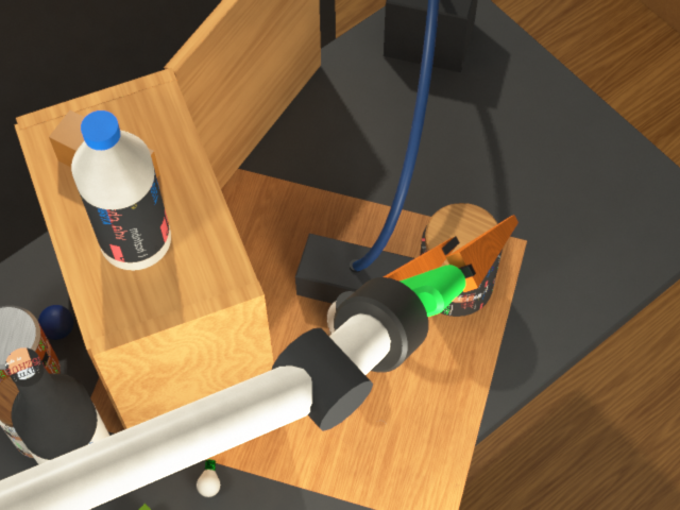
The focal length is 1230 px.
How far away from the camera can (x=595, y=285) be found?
4.686 feet

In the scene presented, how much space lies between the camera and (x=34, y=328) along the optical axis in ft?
4.217

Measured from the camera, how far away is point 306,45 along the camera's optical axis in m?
1.497

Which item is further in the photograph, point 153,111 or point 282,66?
point 282,66

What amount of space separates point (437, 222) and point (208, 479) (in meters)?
0.368

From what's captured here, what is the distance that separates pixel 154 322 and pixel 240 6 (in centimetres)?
37.6

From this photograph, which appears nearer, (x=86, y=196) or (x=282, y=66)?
(x=86, y=196)

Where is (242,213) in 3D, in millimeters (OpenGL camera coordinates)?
(-117, 51, -1476)

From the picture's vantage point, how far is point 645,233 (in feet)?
4.790

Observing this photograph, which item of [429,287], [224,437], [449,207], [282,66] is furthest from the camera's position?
[282,66]

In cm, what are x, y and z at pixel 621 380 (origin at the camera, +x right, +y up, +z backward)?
(52.1, -23.4, -228.8)

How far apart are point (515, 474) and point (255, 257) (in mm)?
948

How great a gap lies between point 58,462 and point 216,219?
0.378 m

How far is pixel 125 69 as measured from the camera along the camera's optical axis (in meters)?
1.790

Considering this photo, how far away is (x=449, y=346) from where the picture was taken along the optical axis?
4.570 feet

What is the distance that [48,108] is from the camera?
3.963ft

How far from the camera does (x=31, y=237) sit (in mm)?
1938
